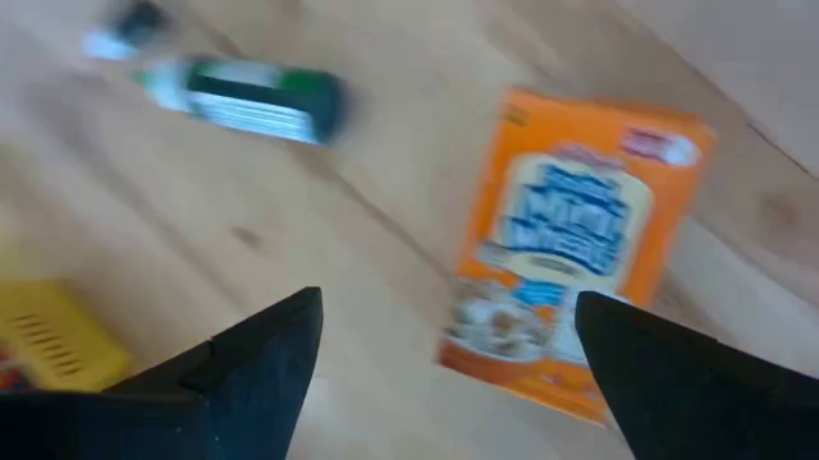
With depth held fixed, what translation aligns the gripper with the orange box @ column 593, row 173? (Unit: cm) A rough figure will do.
Lining the jaws up with the orange box requires a translation of 6 cm to the right and 2 cm up.
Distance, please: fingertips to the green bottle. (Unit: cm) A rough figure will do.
The straight-line distance between the gripper tips and the green bottle is 15 cm.
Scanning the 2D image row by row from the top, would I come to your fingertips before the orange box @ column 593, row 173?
No.
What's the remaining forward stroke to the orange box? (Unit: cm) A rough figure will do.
In the pointing direction, the distance still to close between the jaws and the orange box is 5 cm.
